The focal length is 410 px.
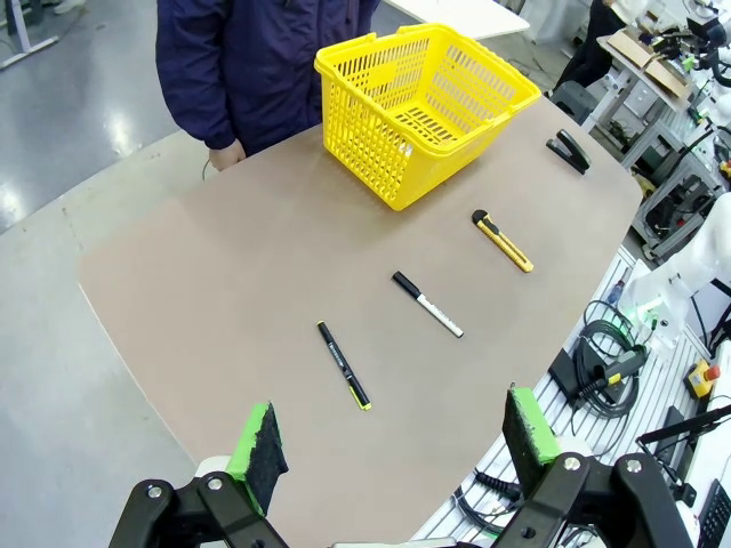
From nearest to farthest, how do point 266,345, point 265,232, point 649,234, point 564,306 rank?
point 266,345, point 265,232, point 564,306, point 649,234

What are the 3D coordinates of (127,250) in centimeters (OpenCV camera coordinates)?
(-34.8, -3.9, 54.2)

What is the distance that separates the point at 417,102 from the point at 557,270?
17.90 inches

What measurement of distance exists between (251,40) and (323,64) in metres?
0.218

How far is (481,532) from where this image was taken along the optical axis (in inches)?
22.75

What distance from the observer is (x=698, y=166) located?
1619mm

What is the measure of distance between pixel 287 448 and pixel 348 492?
0.095 m

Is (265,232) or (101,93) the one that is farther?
(101,93)

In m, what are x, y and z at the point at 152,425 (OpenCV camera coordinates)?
(-0.702, 0.494, 1.194)

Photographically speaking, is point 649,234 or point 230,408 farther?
point 649,234

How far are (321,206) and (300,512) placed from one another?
1.483 ft

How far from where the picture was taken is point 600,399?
760 millimetres

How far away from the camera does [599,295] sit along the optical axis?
91.8 cm

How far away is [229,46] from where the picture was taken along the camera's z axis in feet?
2.198

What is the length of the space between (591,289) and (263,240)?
1.994 ft

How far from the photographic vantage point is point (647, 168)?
229.4 cm

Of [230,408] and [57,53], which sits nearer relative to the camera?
[230,408]

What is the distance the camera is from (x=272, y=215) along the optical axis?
24.68 inches

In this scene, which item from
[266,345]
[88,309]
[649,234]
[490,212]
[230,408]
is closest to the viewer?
[230,408]

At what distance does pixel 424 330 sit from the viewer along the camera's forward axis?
59.5cm

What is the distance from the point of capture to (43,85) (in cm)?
177.7

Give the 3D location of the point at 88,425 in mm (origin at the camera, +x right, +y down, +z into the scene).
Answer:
(-935, 505, 1126)

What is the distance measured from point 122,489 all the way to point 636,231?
118.06 inches
